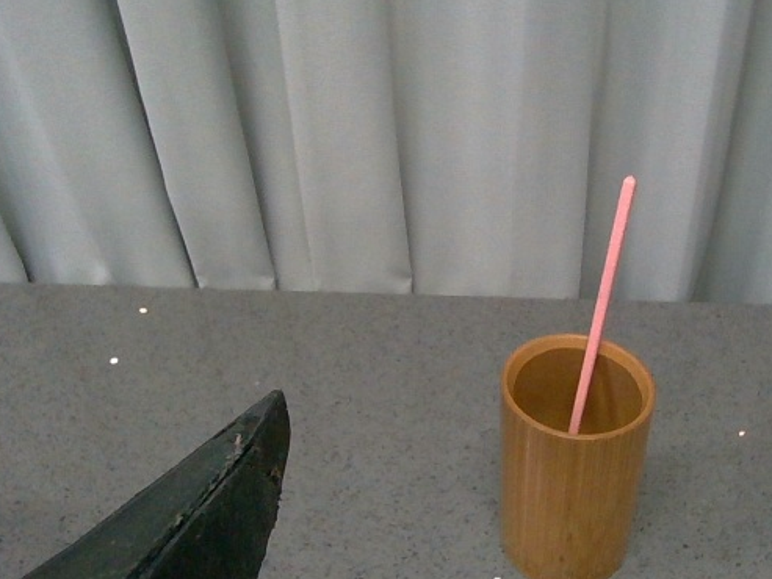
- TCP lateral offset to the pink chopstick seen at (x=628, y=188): right 7 centimetres
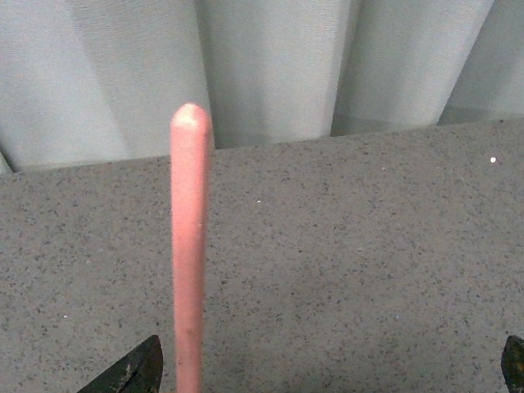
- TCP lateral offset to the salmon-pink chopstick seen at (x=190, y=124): left 3 centimetres
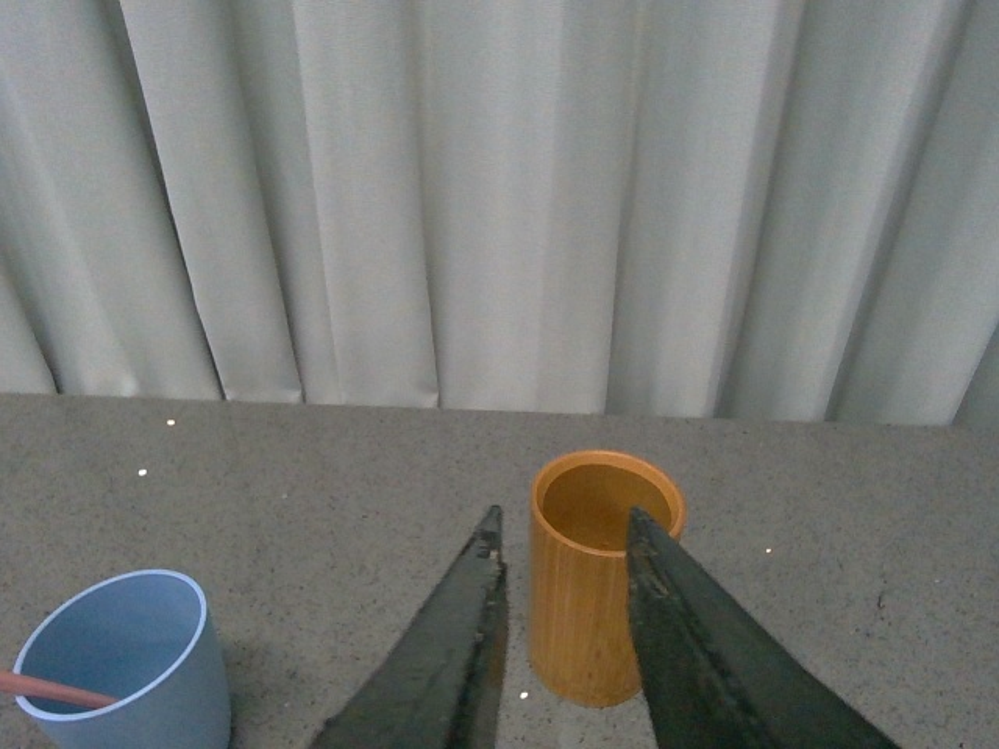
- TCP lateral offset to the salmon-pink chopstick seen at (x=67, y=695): left 20 centimetres
